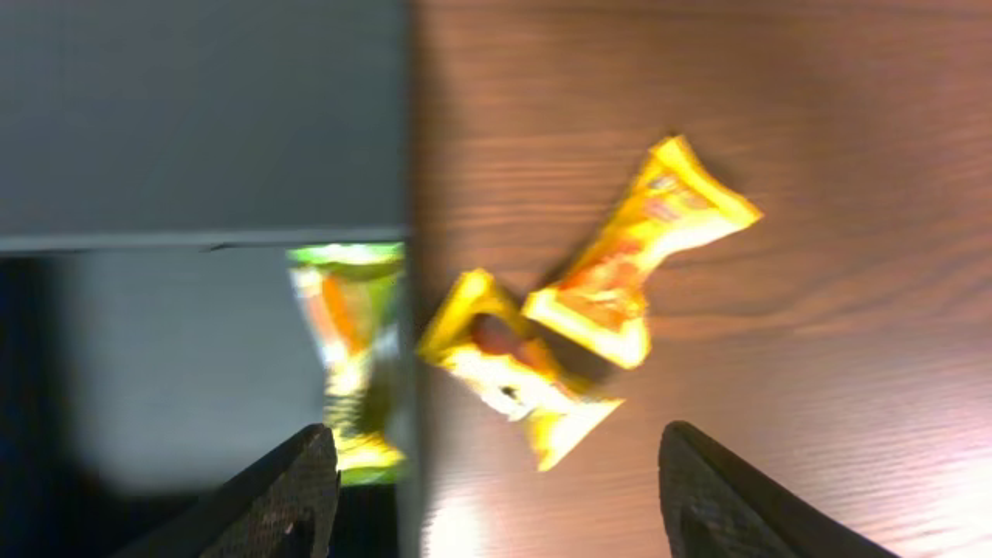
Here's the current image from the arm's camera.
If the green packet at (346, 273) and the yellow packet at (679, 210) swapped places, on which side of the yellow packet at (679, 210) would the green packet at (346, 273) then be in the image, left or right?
right
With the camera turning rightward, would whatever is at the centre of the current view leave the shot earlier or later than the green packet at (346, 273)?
later
